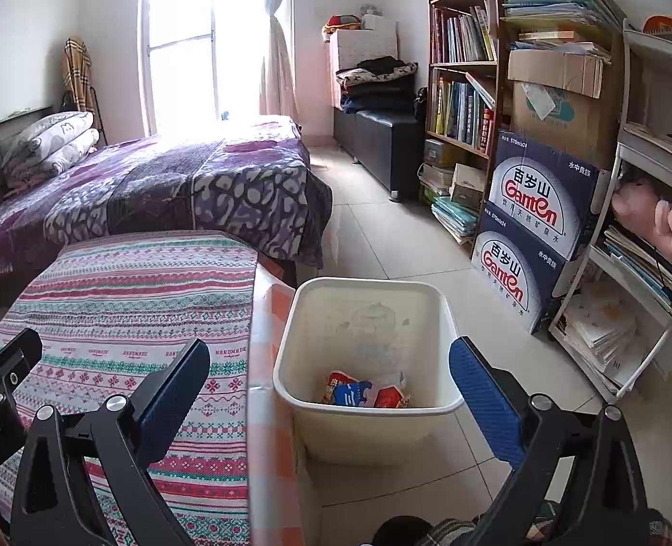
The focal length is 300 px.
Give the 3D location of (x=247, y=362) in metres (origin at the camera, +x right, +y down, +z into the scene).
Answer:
(-0.103, 0.105, 0.323)

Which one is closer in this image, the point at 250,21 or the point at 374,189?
the point at 374,189

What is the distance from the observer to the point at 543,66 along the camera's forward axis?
1.444ft

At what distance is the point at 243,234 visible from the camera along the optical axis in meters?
0.660

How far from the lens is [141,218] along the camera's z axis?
61.0 cm

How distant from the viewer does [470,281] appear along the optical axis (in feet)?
2.904

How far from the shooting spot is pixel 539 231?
2.059 ft

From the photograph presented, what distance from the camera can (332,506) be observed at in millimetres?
384

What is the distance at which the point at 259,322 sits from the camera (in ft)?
1.248

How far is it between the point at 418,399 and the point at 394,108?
68.52 inches

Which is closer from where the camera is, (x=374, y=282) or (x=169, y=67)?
(x=374, y=282)

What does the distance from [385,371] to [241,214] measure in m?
0.461

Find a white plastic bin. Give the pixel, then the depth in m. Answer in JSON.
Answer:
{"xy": [366, 414], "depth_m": 0.277}

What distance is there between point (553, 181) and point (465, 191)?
391 millimetres

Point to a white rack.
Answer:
(665, 160)

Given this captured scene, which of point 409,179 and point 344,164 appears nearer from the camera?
point 409,179

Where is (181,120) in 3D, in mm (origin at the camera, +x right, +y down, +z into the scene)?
(-1459, -1422, 2246)

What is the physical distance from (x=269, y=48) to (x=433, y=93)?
1.709 metres

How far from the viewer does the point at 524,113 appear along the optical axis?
1.973 feet
